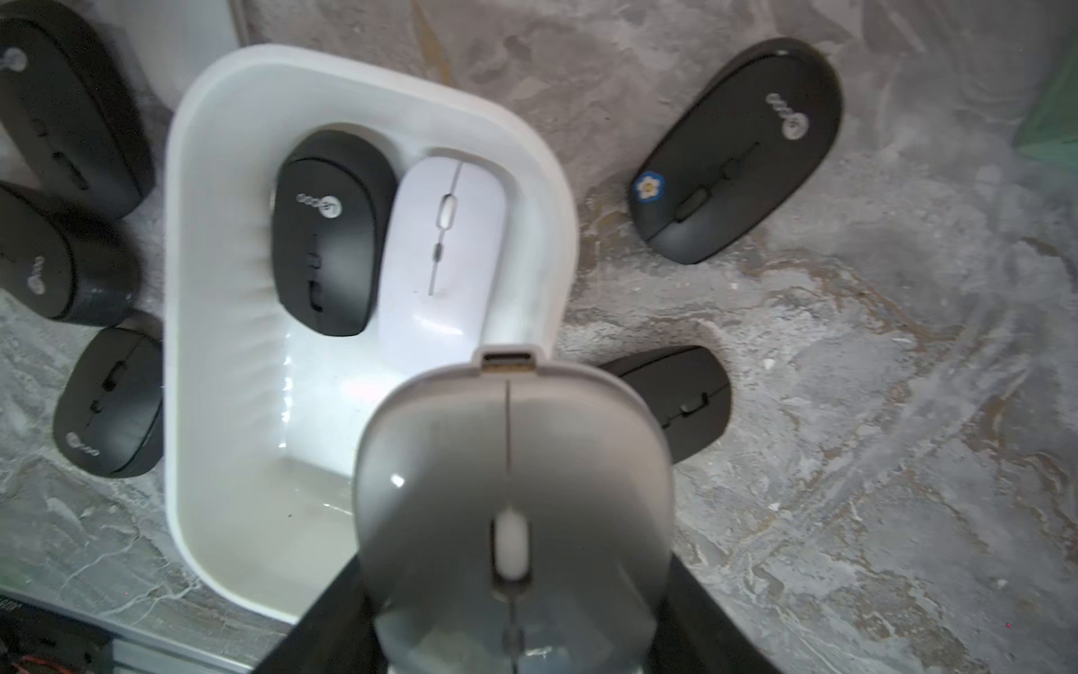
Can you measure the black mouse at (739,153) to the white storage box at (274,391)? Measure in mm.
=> Around 270mm
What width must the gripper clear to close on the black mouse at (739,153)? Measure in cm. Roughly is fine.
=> Around 6cm
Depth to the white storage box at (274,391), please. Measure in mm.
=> Around 225mm
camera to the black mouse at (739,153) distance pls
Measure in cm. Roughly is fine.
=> Around 16cm
